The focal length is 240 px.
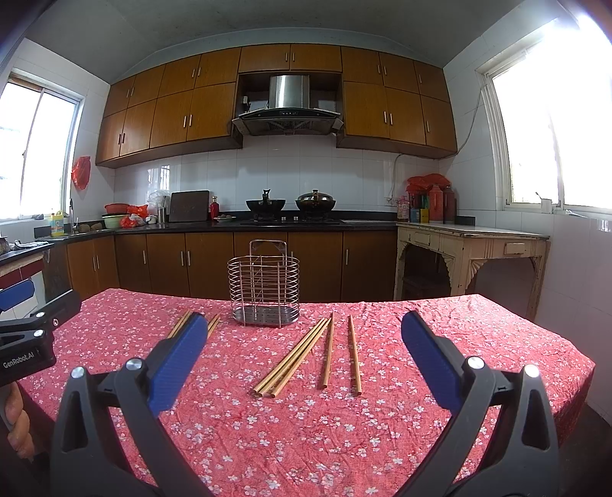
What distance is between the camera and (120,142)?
161.2cm

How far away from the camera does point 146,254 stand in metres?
1.59

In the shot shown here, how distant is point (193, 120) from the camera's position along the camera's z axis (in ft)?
5.36

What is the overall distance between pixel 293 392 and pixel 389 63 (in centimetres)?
250.0

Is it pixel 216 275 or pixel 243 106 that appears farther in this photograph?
pixel 243 106

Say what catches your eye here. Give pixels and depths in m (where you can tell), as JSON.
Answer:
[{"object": "red floral cloth", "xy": [440, 325], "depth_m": 0.450}, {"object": "wire utensil holder", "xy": [264, 293]}]

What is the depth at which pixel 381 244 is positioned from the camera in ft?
5.41

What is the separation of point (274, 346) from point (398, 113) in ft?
6.79

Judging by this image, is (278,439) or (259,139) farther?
(259,139)

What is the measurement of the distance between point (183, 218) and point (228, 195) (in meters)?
0.49

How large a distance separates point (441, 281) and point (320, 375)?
1.32 meters

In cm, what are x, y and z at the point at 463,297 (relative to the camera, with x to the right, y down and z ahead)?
(49.8, 15.0, 60.6)

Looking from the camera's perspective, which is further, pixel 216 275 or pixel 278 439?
pixel 216 275

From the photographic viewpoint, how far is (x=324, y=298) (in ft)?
5.59

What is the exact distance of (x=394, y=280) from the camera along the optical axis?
66.97 inches

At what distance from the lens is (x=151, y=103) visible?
1.57m

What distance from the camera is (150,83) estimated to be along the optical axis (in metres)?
1.52

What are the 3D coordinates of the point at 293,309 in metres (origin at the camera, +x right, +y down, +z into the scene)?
(-0.027, 0.136, 0.525)
